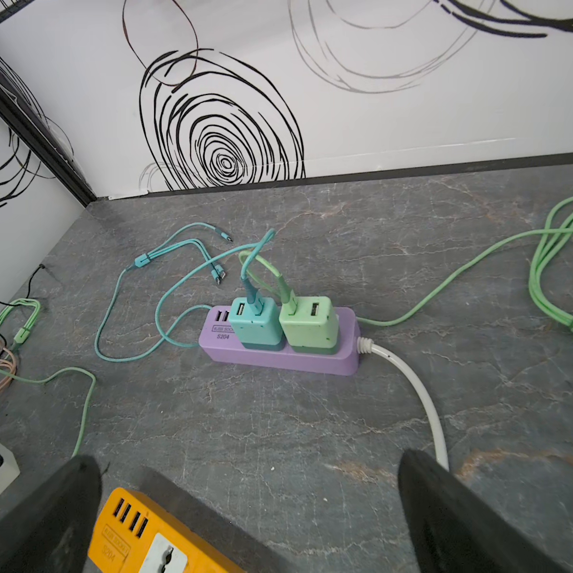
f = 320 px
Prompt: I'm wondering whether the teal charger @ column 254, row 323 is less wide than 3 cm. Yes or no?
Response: no

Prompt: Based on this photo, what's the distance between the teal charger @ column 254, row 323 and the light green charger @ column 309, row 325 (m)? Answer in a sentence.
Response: The 3D distance between the teal charger @ column 254, row 323 and the light green charger @ column 309, row 325 comes to 0.05 m.

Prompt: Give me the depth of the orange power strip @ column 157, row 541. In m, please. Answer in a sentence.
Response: In this image, the depth of the orange power strip @ column 157, row 541 is roughly 0.24 m.

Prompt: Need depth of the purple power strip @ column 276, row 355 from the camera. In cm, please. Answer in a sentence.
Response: From the lens, the purple power strip @ column 276, row 355 is about 30 cm away.

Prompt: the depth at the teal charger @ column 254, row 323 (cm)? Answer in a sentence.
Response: From the lens, the teal charger @ column 254, row 323 is about 27 cm away.

